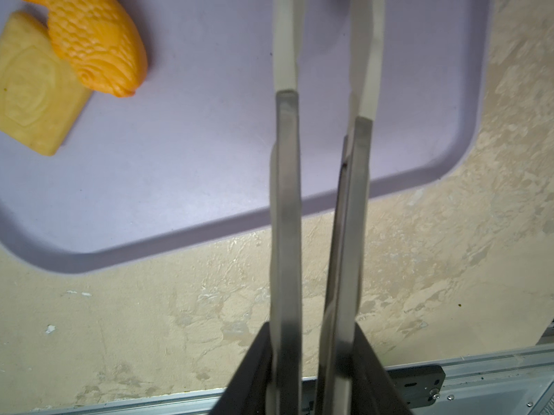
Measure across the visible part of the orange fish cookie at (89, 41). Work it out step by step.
True size ≈ 3.7 cm
Edges: (60, 58), (131, 19)
Size in the image = sqrt((131 - 60)^2 + (58 - 19)^2) = 81 px
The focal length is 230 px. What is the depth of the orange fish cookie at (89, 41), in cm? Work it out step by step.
Depth = focal length * true size / size in the image = 230 * 3.7 / 81 = 10.5 cm
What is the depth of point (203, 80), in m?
0.13
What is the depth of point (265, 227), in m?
0.17
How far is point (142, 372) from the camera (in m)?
0.23
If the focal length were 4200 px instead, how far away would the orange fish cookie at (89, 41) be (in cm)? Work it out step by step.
Depth = focal length * true size / size in the image = 4200 * 3.7 / 81 = 191.9 cm
